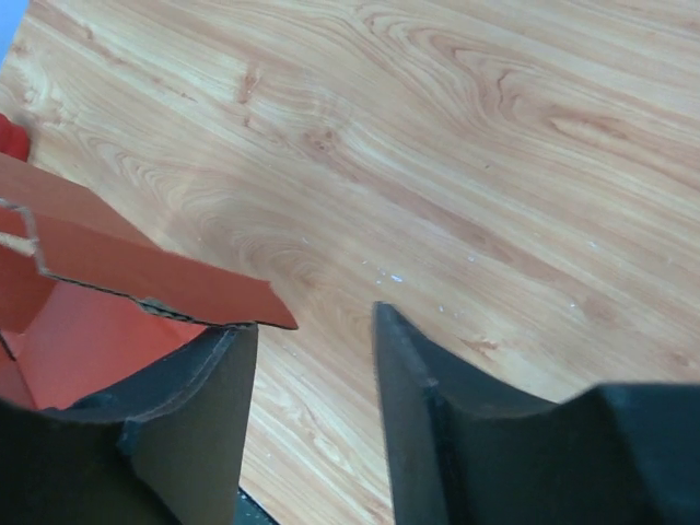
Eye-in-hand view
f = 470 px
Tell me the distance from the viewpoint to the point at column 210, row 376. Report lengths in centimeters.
Approximately 8.7cm

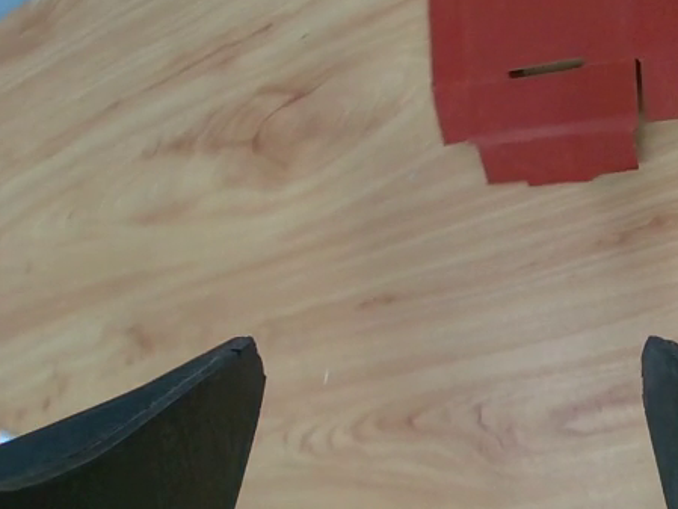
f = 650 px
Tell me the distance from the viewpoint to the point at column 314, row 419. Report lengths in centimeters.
Approximately 38.3cm

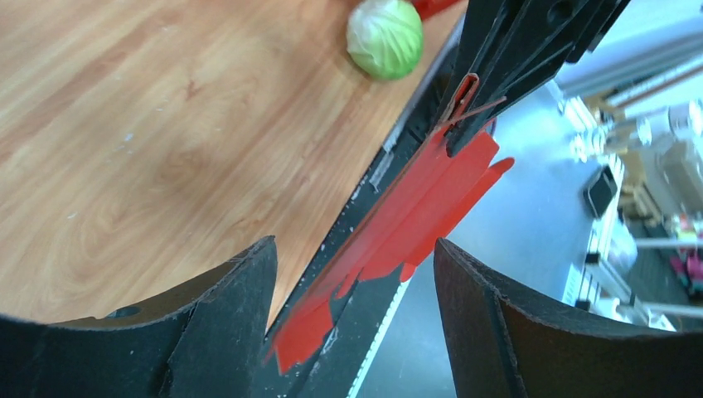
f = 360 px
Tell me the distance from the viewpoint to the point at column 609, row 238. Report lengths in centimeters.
Approximately 80.0cm

